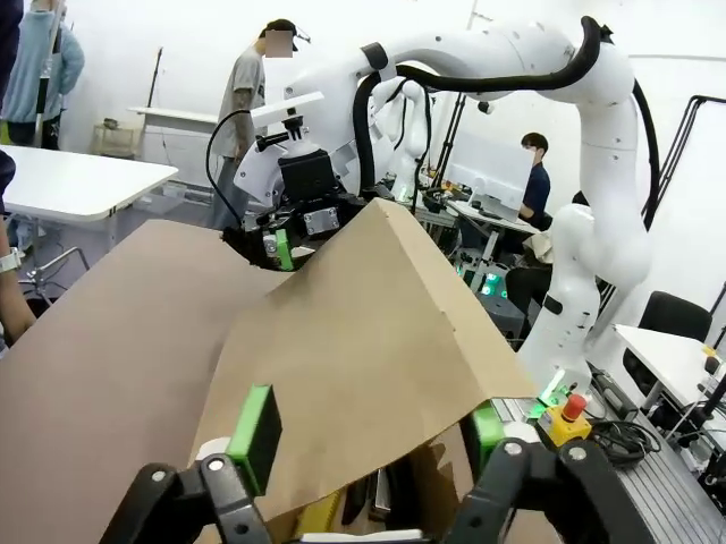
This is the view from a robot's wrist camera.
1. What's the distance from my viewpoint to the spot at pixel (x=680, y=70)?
2.20 m
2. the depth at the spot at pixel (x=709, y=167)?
1.96 m
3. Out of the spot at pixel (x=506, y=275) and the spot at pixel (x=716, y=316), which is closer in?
the spot at pixel (x=716, y=316)
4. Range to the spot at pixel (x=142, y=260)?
0.60 m
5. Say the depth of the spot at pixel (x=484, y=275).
2.47 m
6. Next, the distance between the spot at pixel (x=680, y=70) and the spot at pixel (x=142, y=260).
3.61 m
